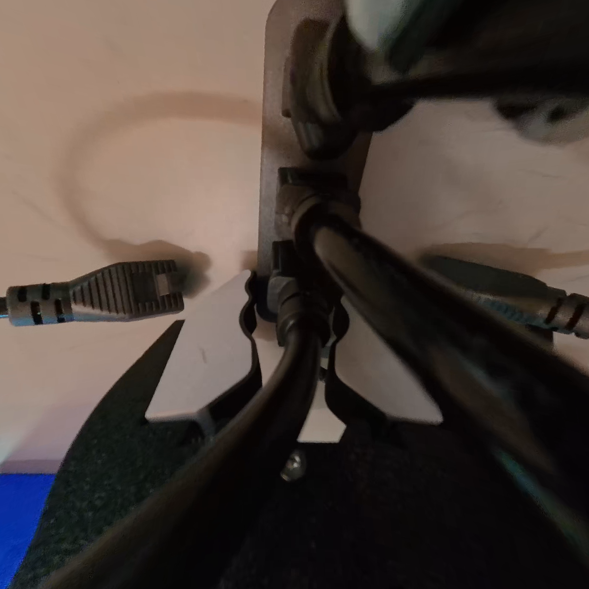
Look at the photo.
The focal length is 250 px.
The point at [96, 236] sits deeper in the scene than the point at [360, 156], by 0.03 metres.
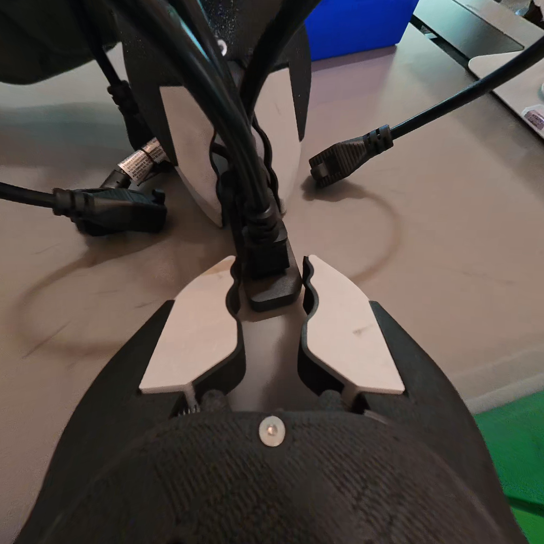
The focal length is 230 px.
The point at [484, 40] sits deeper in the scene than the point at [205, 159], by 0.18 metres.
